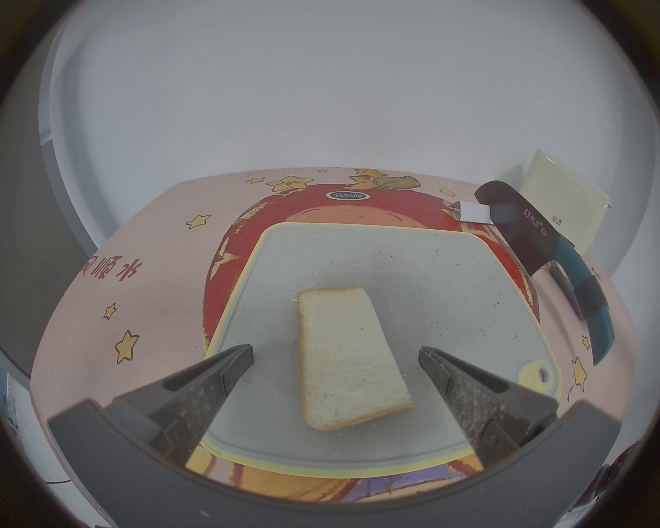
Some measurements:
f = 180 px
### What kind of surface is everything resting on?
Things are resting on a pink surface decorated with yellow stars and a large red design.

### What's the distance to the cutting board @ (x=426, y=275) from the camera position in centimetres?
About 14.3 centimetres.

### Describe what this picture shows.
A gripper's two dark jaws reach toward a piece of white bread on a grey cutting board with yellow edging, with a dark-bladed, teal-handled knife off to the right.

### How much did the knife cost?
Can't tell from the photo.

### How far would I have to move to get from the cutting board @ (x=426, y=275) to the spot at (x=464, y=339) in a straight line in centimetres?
Around 6.1 centimetres.

